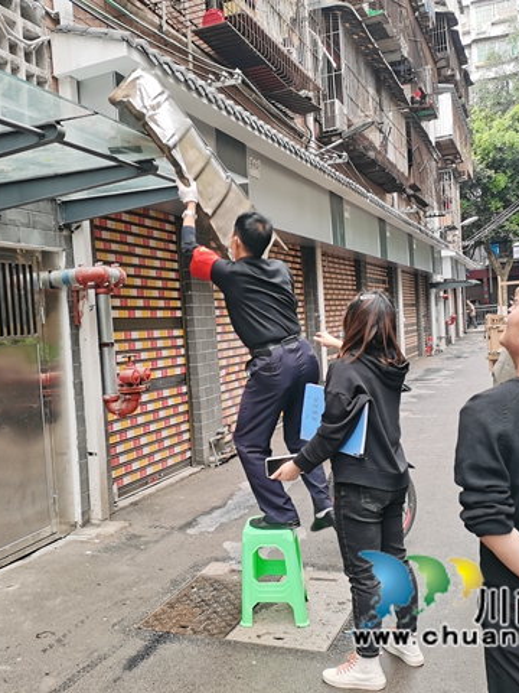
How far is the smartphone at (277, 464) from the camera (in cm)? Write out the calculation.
Opposite edges: (267, 476), (294, 454)
Physical size across the line of sight ~ 14.2 cm
Apparent size = sqrt((294 - 267)**2 + (476 - 454)**2) = 35 px
Focal length ~ 720 px
Distance = focal length * physical size / apparent size = 720 * 14.2 / 35 = 292.1 cm
